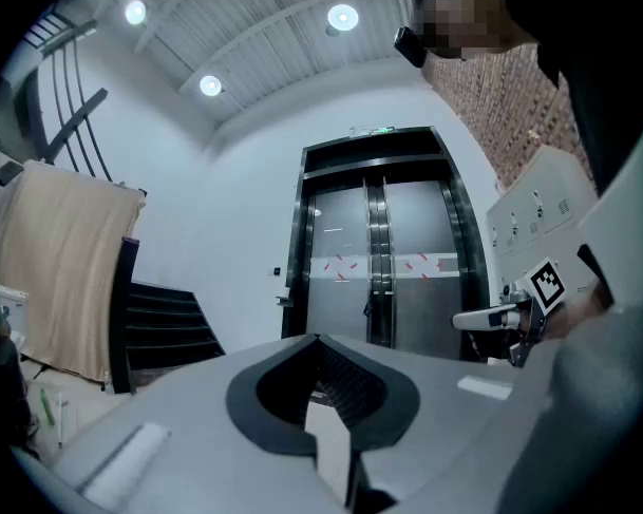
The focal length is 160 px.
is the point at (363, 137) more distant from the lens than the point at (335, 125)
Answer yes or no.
no
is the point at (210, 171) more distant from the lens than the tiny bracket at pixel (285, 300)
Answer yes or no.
yes
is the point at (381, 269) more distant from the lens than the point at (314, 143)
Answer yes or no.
no
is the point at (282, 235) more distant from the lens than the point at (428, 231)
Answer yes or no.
yes
